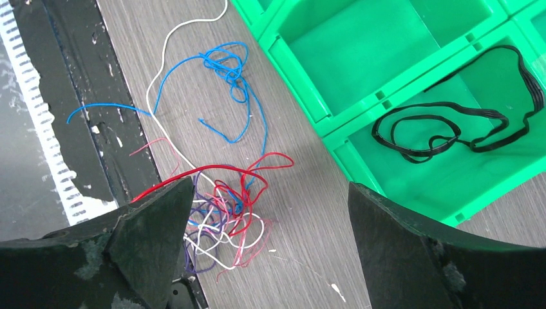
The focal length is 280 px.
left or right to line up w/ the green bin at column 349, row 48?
I'd say right.
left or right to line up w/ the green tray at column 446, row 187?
I'd say right.
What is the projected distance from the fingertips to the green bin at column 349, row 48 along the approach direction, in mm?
Roughly 209 mm ahead of the tips.
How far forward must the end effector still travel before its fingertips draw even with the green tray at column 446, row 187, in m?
0.07 m forward.
